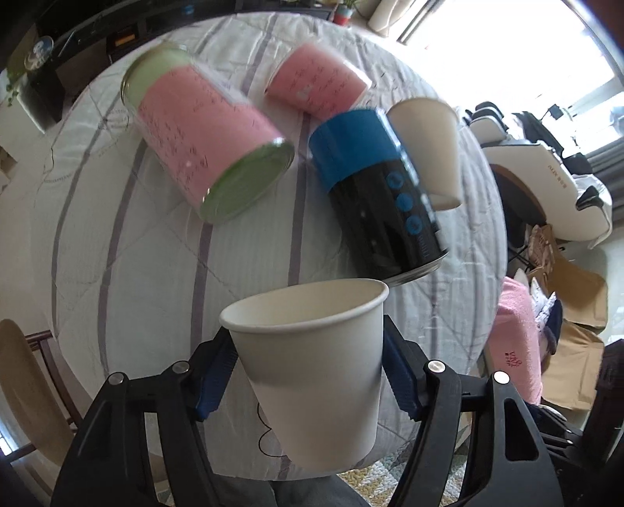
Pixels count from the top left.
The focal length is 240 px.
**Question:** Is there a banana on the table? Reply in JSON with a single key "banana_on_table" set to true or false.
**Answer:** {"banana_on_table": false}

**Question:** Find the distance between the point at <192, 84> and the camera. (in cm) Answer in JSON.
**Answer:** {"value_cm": 10}

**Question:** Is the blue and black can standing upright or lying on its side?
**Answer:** lying on its side

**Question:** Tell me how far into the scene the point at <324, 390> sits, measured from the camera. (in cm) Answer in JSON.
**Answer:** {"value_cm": 8}

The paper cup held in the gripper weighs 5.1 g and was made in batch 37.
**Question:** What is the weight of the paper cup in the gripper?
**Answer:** The paper cup in the gripper weighs 5.1 g.

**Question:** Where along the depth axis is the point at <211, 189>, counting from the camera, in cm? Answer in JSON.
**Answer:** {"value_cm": 10}

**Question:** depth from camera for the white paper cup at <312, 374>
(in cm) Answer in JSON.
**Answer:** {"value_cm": 8}

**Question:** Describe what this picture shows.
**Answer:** A gripper with two black fingers holds a white paper cup above a round table covered with a pale striped cloth. Other cups and cans, some pink and one blue and black, are on the table. A chair is at the left, and a pink item and brown paper or cardboard are at the right.

